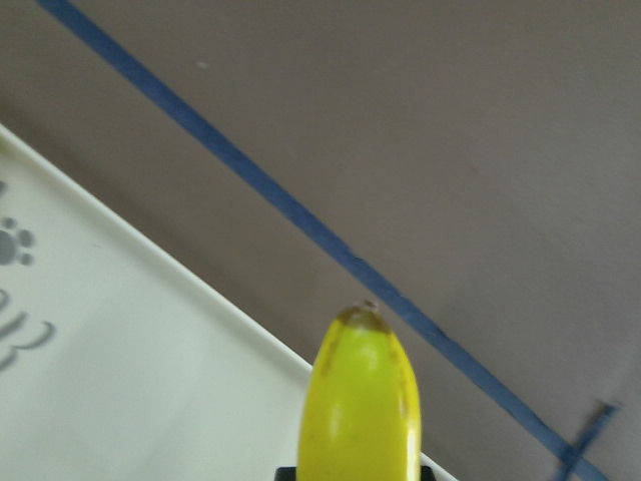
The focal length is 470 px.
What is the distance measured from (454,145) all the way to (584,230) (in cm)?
9.2

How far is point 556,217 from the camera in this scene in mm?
258

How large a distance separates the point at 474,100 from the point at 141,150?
0.556 ft

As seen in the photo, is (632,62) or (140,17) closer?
(140,17)

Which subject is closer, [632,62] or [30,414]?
[30,414]

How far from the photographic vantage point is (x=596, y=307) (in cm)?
26.3

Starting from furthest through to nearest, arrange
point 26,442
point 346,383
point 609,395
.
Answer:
point 609,395
point 26,442
point 346,383

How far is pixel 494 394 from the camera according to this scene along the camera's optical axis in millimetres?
248

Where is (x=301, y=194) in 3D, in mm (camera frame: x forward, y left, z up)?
(226, 9, 23)

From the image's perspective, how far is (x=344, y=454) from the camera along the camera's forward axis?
0.432 feet

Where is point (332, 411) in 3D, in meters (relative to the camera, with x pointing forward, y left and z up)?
(0.136, -0.003, -0.049)

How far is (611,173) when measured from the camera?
26.6 cm

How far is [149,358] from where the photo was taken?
8.18 inches

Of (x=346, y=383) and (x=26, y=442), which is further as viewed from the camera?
(x=26, y=442)

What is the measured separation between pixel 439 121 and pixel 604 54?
0.371ft

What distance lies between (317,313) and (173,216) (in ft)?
0.27

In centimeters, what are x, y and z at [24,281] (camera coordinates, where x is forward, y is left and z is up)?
(19.7, 12.5, -1.6)

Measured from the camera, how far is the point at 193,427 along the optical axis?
21.2cm

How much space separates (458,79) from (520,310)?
0.418 ft

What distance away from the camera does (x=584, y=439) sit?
26.1 centimetres

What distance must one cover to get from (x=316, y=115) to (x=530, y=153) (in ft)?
0.39

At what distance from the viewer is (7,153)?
0.637 feet

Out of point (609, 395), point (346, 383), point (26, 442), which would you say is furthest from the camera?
point (609, 395)
